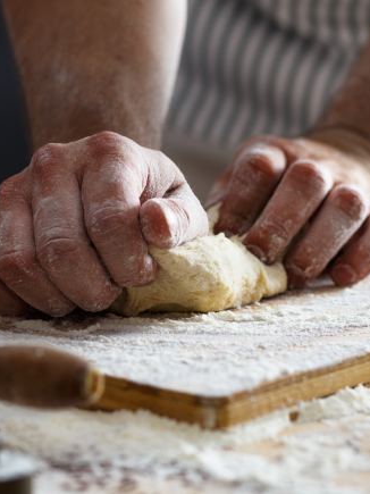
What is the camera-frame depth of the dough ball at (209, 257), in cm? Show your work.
Opposite edges: (110, 308), (286, 274)
Real size parallel to the image plane ≈ 7.8 cm
Size in the image = √((286 − 110)² + (308 − 274)²) = 179 px
Focal length ≈ 2230 px
Depth = focal length × real size ÷ size in the image = 2230 × 7.8 ÷ 179 = 97.2 cm
